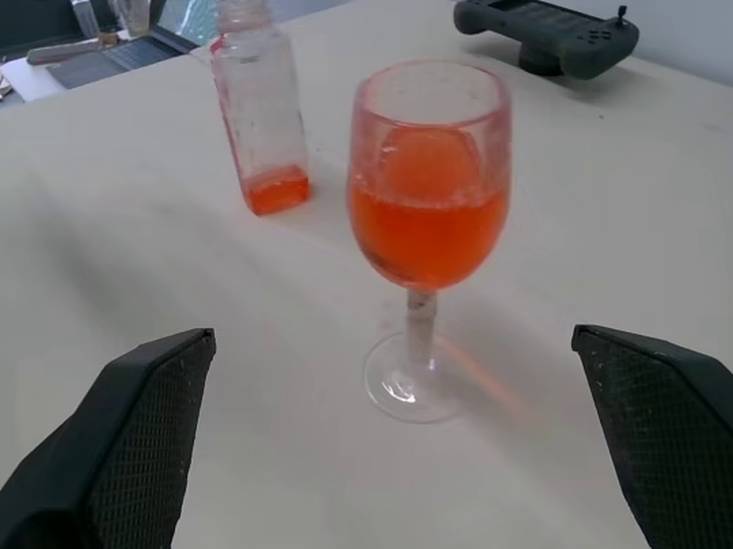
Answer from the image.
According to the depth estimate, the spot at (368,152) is eight inches from the camera.
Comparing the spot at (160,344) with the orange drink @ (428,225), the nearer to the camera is the spot at (160,344).
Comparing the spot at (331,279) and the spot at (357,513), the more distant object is the spot at (331,279).
